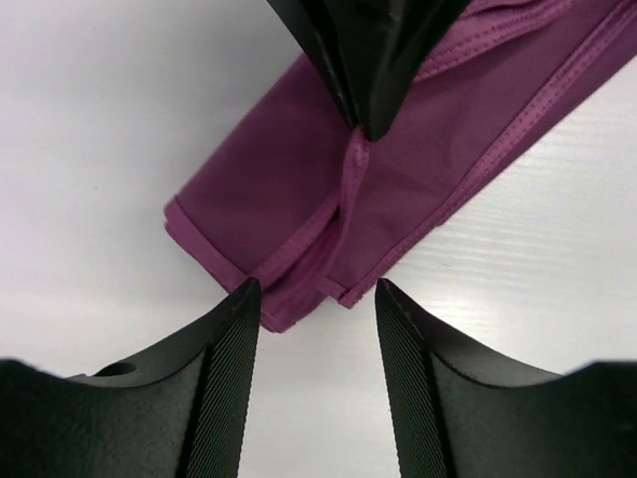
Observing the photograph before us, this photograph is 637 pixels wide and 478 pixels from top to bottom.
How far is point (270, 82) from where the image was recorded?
192mm

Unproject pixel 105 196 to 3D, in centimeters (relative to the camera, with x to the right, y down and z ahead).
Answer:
(-10.5, -2.1, 21.1)

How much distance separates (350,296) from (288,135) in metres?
0.08

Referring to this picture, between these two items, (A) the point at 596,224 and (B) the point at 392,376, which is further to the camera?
(A) the point at 596,224

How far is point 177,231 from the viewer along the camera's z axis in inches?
7.51

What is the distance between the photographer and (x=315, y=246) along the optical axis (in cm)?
18.3

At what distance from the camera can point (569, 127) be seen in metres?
0.18

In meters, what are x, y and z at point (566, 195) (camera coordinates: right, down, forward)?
(0.112, -0.020, 0.188)

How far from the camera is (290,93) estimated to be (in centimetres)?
17.6

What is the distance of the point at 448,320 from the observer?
205 millimetres

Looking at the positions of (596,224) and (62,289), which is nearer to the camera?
(596,224)

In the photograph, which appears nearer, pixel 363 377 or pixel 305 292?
pixel 305 292

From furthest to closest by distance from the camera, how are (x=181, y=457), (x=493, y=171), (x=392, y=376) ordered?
1. (x=493, y=171)
2. (x=392, y=376)
3. (x=181, y=457)

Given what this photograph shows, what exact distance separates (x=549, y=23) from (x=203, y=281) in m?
0.19

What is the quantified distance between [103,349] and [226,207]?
0.11m

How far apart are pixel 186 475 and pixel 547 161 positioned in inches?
7.28

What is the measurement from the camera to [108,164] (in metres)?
0.21

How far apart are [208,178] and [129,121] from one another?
0.06m

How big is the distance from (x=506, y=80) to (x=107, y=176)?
0.19 meters

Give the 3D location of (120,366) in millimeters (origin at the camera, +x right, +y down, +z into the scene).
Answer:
(-36, 23, 77)

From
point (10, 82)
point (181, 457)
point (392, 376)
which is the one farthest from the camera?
point (10, 82)

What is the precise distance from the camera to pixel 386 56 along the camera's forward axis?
0.339 ft

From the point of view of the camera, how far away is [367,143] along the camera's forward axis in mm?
156
